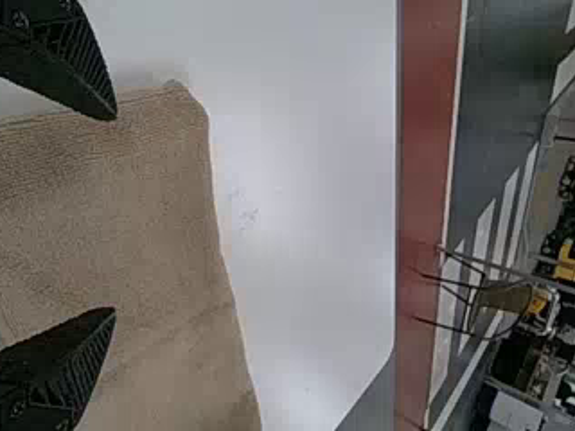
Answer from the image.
When you look at this picture and think about how far things are from the camera, which would you say is nearer, the spot at x=495, y=106 or the spot at x=417, y=144? The spot at x=417, y=144
Compare the depth of the spot at x=428, y=318 and the spot at x=142, y=60; which is closer to the camera? The spot at x=142, y=60
Along the viewing direction, how far away is the spot at x=455, y=35? 2.77 metres
The spot at x=31, y=316 or the spot at x=523, y=119, farther from camera? The spot at x=523, y=119
Kindly provide the distance between the spot at x=31, y=316 and the spot at x=495, y=106. 4.33 metres
